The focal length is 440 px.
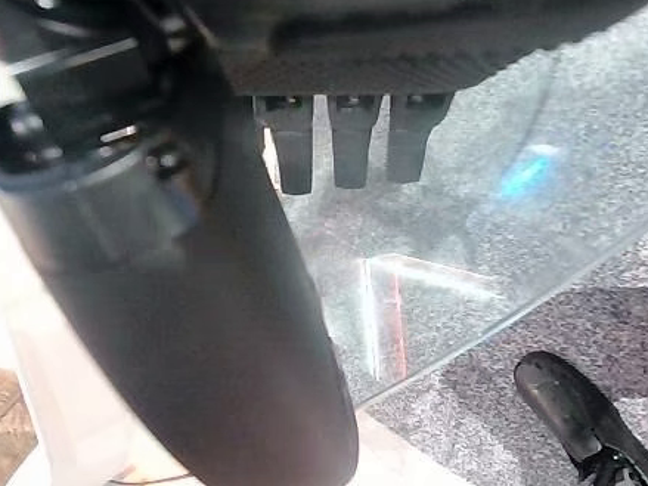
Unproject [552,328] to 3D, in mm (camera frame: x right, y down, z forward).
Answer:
(266, 98, 539)

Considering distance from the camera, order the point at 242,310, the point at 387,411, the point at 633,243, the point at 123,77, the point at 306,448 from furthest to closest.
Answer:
the point at 387,411 > the point at 633,243 > the point at 306,448 > the point at 242,310 > the point at 123,77

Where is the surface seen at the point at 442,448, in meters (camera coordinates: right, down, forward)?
(0.160, 0.279, 0.636)

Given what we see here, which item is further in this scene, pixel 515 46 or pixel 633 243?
pixel 633 243

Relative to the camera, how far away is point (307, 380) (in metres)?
0.093

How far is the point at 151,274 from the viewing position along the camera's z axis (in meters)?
0.062

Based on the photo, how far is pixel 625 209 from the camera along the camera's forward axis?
0.481 metres

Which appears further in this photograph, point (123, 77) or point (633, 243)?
point (633, 243)

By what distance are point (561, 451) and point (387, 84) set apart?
610 mm

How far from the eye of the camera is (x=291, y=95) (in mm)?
81

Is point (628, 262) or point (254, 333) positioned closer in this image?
point (254, 333)

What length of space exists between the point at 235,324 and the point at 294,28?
0.047 m

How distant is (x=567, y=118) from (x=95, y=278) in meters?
0.540

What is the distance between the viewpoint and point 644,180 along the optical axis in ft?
1.539

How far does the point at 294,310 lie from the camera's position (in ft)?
0.276

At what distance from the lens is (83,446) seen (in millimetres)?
351

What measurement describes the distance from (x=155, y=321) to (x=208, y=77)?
37mm

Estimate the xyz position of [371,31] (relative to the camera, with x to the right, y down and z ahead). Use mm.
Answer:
(6, -30, 61)

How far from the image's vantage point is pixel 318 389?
0.315 ft

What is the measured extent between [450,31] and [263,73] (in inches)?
1.11

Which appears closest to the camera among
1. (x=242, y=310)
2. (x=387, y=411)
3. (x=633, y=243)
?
(x=242, y=310)

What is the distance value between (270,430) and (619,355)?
53.9 cm

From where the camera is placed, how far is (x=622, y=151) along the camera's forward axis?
0.472 metres
